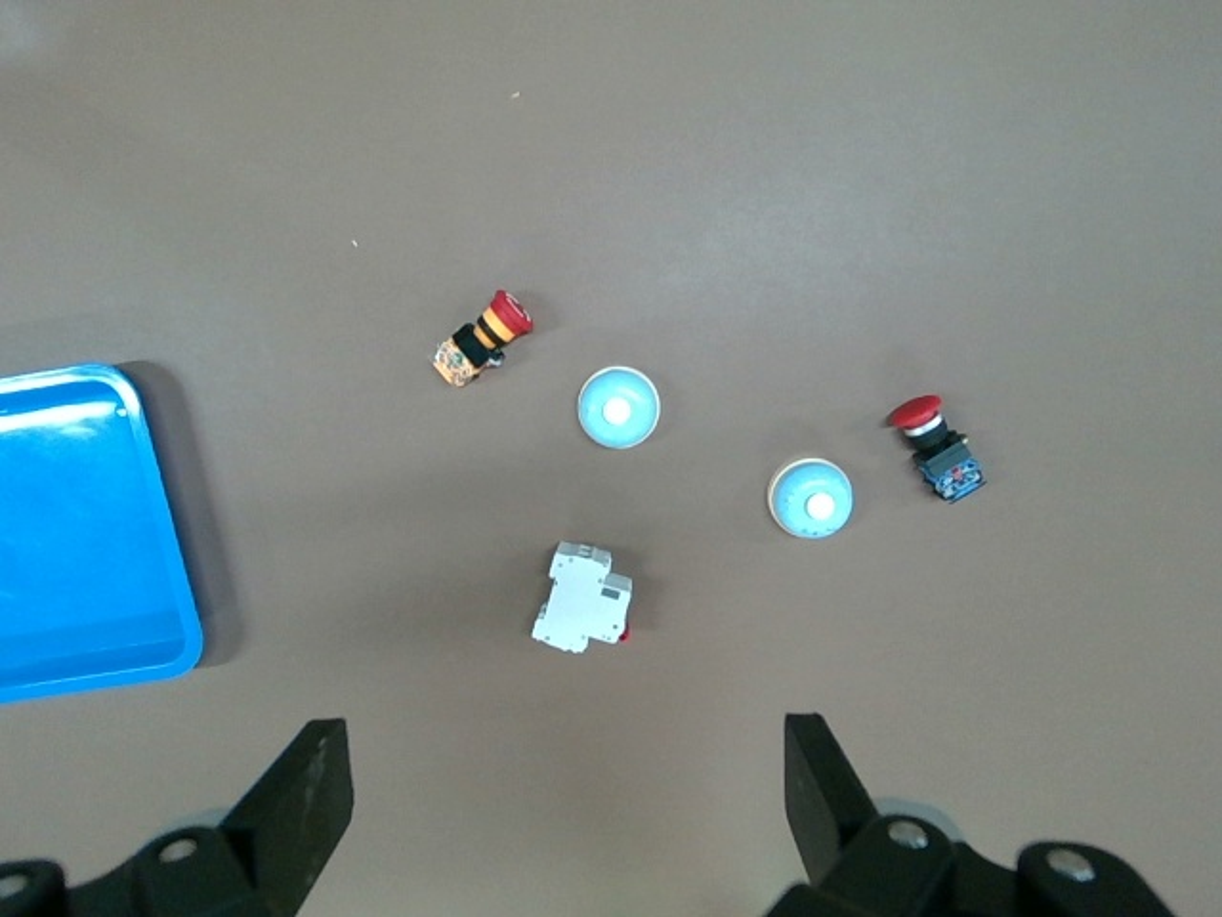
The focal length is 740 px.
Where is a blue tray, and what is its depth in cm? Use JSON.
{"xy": [96, 591], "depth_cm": 62.7}
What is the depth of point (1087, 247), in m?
0.546
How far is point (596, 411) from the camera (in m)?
0.553
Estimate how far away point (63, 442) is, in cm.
60.6
